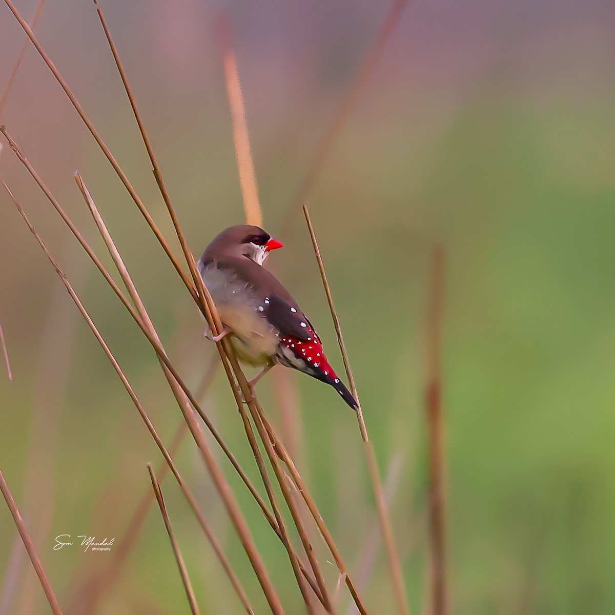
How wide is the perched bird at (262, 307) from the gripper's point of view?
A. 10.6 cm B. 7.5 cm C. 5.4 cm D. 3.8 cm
D. 3.8 cm
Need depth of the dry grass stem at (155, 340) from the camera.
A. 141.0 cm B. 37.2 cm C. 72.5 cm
B. 37.2 cm
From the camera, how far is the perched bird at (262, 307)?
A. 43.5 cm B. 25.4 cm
A. 43.5 cm
